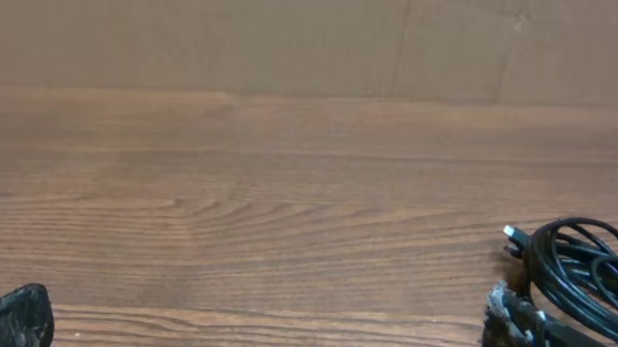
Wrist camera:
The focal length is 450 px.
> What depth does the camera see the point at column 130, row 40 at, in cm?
56.7 cm or so.
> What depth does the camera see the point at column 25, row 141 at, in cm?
45.8 cm or so.
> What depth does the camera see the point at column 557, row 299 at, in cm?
28.6 cm or so.
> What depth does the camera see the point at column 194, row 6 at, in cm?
54.9 cm or so.
